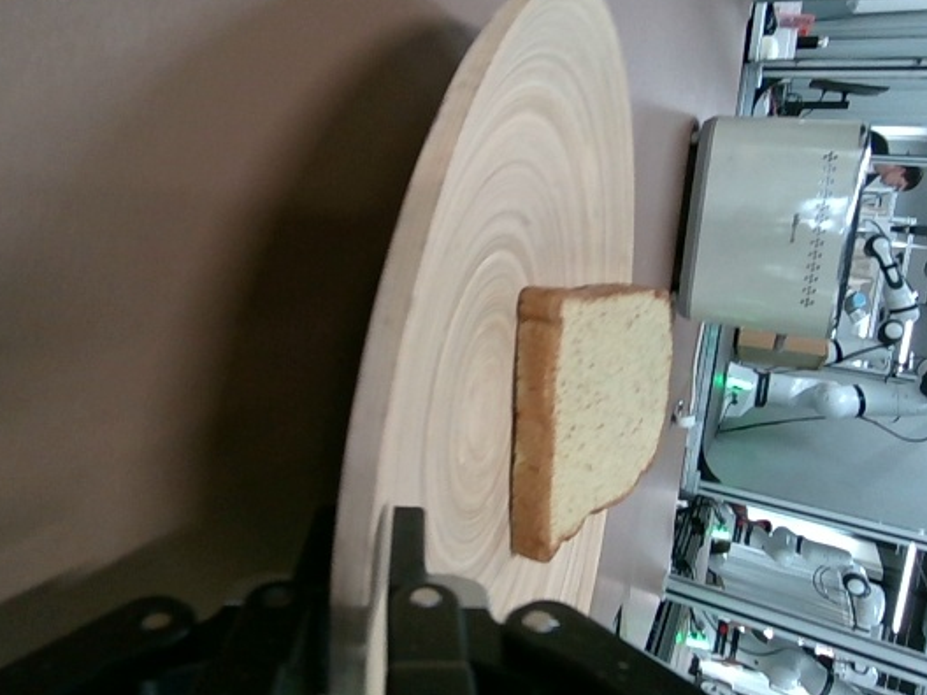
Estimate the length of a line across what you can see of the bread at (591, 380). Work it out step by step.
Real size: about 10.8 cm
Endpoints: (587, 516), (595, 287)
Apparent size = sqrt((595 - 587)^2 + (516 - 287)^2) = 229 px
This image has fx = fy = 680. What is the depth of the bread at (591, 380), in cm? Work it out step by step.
Distance = focal length * real size / apparent size = 680 * 10.8 / 229 = 32.1 cm
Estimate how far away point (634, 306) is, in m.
0.331
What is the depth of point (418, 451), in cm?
19.7
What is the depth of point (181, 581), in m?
0.153
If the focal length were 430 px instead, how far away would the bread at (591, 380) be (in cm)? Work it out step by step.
Distance = focal length * real size / apparent size = 430 * 10.8 / 229 = 20.3 cm
